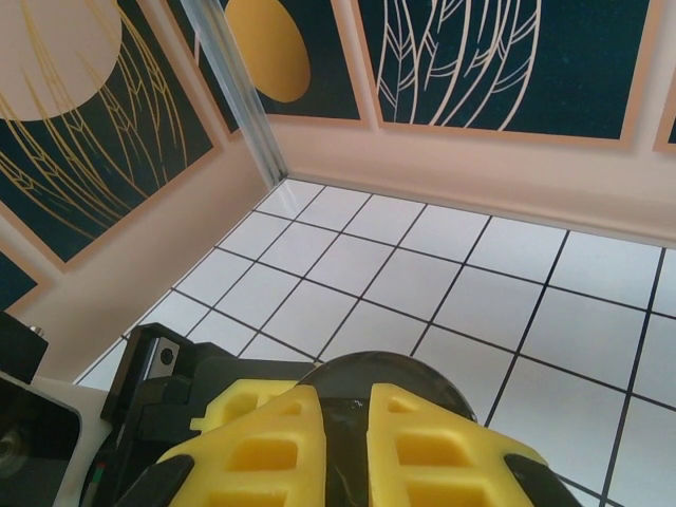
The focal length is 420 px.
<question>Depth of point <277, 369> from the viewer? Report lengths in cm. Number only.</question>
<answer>12.8</answer>
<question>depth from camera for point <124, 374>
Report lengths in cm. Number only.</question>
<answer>13.9</answer>
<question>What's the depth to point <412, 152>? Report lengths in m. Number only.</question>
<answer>0.640</answer>
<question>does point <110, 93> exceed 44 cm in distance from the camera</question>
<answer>Yes.</answer>
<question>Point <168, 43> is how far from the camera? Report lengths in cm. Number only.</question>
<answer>63.8</answer>
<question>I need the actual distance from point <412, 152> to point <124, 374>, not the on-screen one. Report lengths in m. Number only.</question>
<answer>0.571</answer>
